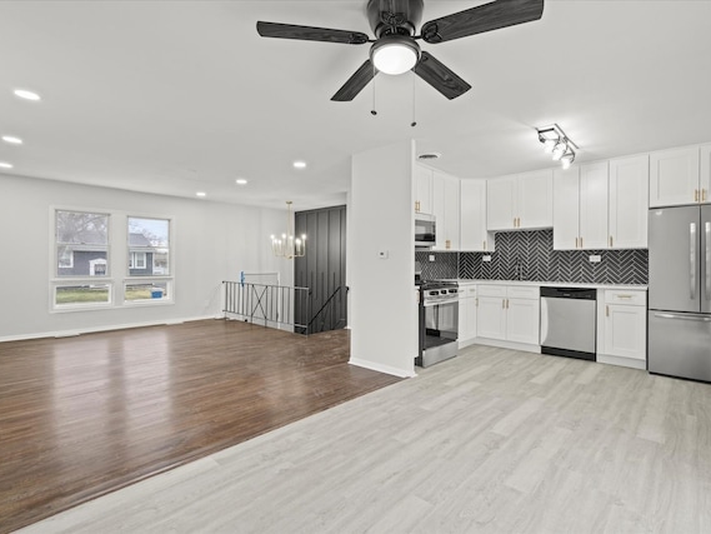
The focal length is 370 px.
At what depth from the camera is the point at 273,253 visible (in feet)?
31.6

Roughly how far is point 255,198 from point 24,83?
5130 mm

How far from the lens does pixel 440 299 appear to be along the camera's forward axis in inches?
187

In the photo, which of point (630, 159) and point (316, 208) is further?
point (316, 208)

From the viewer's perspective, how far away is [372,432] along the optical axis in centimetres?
283

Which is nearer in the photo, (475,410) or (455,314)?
(475,410)

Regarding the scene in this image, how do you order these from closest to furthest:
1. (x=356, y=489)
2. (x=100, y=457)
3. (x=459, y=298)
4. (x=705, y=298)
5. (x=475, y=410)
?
(x=356, y=489) → (x=100, y=457) → (x=475, y=410) → (x=705, y=298) → (x=459, y=298)

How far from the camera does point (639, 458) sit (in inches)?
95.0

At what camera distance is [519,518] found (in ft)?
6.14

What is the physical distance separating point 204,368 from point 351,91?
12.2 ft

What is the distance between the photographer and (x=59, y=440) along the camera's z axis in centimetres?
275

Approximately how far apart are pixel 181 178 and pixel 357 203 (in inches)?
128

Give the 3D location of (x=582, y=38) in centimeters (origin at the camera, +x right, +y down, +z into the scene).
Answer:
(135, -135, 217)

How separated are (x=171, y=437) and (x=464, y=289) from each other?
4010 millimetres

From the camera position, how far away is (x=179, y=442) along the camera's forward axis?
271 cm

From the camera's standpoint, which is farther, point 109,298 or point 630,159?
point 109,298

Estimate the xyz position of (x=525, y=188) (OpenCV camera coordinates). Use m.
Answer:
(2.50, -1.15, 5.40)

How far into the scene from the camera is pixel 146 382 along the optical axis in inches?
160

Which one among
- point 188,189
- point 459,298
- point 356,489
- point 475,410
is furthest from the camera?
point 188,189

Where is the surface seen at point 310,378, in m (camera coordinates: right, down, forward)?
(-0.49, 1.23, 4.14)

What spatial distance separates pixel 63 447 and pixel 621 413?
4.35 meters

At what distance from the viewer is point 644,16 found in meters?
1.97

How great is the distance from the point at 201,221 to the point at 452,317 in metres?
6.00
